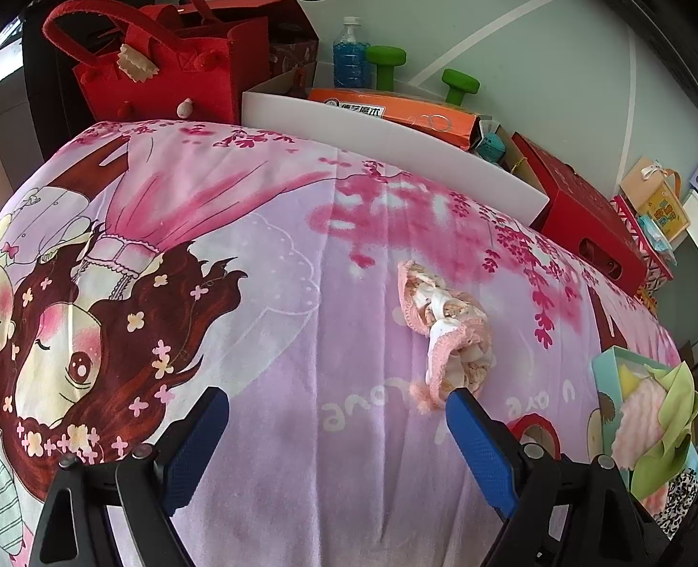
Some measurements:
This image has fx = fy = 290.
1. how far away is pixel (127, 141) from pixel (285, 409)
In millimetres, please. Number only.
332
2. What's the camera depth reading for pixel (285, 409), in millimetres? Number only.
131
3. Please report the distance between the lens and pixel (127, 141). In millimetres, please. Number only.
233
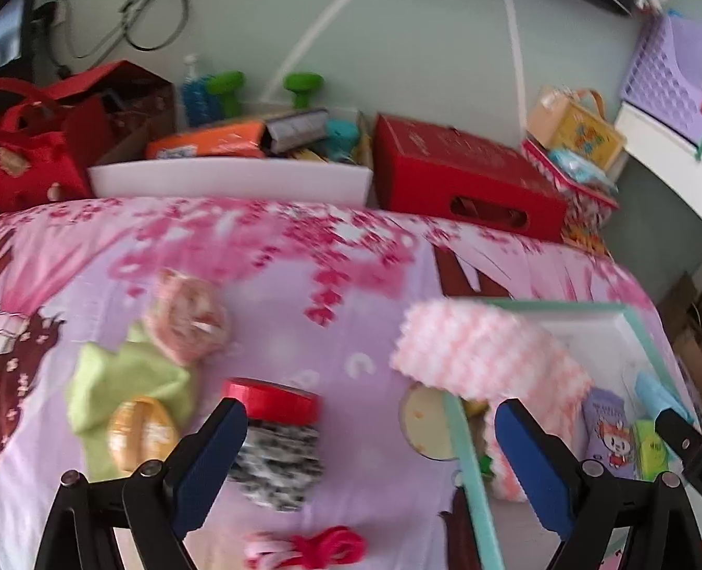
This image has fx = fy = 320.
4. how far away is pixel (138, 315) from pixel (133, 106)
In millimetres, please. Number only.
444
5. What's the camera depth reading for pixel (521, 393), in millimetres? Number only.
139
6. Please report the distance between the lens and pixel (133, 106). In millimetres, please. Number only.
403
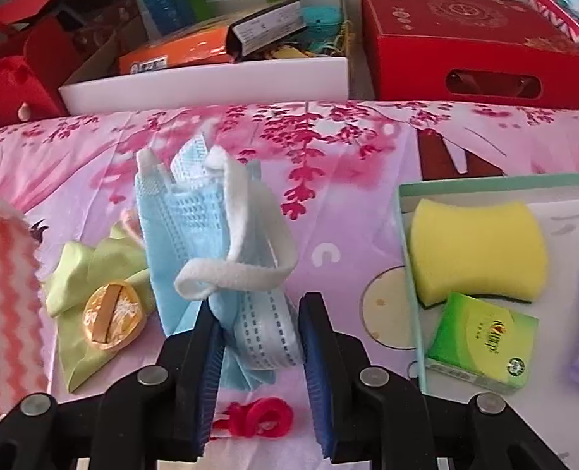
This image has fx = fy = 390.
7. how far away is pixel (273, 92) from pixel (183, 21)
In millimetres, please. Number only.
343
8. What's the camera depth reading for pixel (140, 359), in millimetres? Number only.
241
9. Please report the distance between the lens and pixel (273, 92). In millimetres, please. Number only.
446
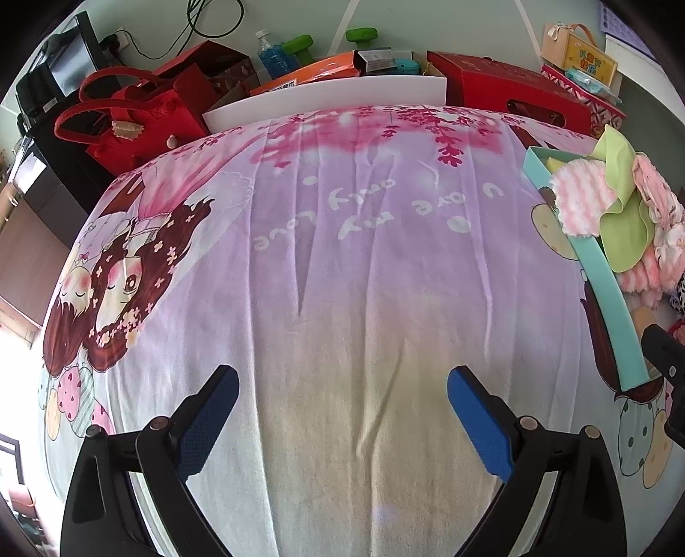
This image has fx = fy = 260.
10. how far away is pixel (149, 430) from pixel (333, 474)
In millimetres, please. Number only.
91
11. What's the camera depth reading for pixel (333, 474), in millimetres? Number only.
110
12. Please report the distance between the lens and pixel (432, 219). In millimetres, please. Number only.
182
